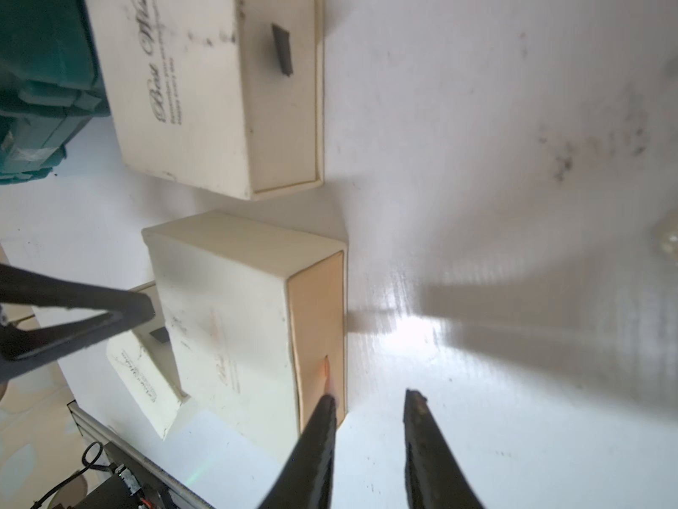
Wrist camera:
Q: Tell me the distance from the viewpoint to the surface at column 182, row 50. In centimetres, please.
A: 8.3 cm.
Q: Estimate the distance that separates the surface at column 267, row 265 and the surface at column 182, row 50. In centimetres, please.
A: 6.2 cm.
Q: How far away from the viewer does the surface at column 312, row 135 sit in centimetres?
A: 9.9 cm.
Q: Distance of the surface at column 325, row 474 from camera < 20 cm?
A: Yes.
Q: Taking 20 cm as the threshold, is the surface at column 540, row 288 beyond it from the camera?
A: No.
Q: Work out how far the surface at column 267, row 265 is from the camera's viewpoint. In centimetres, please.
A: 9.7 cm.
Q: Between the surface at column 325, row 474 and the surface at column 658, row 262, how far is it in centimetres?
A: 10.1 cm.
